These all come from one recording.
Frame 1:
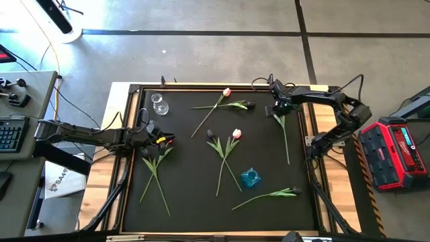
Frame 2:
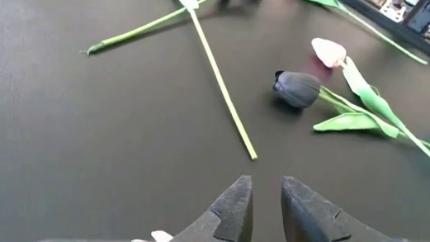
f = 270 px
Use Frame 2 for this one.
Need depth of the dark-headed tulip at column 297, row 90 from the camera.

251mm.

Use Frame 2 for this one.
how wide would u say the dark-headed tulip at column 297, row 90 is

About 44mm, judging by the image.

